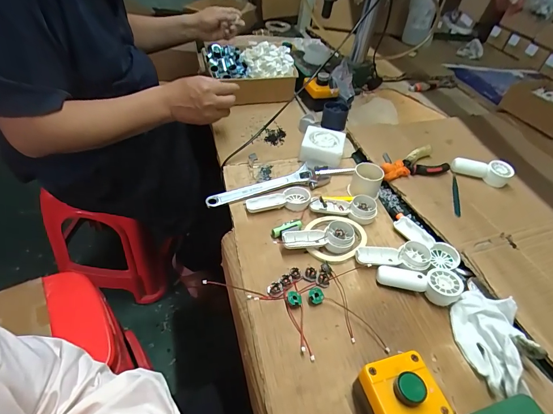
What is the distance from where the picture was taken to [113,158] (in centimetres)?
70.9

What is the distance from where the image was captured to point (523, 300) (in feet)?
1.544

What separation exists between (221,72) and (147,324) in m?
0.850

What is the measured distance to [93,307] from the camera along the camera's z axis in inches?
26.74

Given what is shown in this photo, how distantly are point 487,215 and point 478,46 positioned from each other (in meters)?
1.028

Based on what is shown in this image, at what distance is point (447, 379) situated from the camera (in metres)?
0.392

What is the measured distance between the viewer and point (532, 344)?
1.319 ft

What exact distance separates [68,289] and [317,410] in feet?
1.869

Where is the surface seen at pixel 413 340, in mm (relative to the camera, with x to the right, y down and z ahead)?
(176, 171, 426)

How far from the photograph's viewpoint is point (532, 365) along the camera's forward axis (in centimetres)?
41.8

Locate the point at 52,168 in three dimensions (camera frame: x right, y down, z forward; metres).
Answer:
(-0.482, -0.083, 0.717)

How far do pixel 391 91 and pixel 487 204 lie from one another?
0.446 meters

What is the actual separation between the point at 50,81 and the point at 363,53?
2.427 ft

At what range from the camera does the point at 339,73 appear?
801 mm

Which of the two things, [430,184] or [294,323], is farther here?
[430,184]

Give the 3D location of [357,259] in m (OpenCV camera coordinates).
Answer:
(0.120, 0.078, 0.494)

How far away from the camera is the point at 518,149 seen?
793 millimetres

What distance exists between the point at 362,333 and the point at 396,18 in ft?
4.224

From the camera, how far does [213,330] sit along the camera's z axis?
1.135 meters

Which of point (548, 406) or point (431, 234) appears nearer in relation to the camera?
point (548, 406)

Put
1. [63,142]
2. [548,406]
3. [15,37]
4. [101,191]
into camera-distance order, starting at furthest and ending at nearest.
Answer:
[101,191] > [63,142] > [15,37] > [548,406]

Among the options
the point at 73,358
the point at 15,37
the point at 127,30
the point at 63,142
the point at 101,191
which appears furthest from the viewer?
the point at 101,191

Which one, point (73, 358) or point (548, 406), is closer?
point (73, 358)
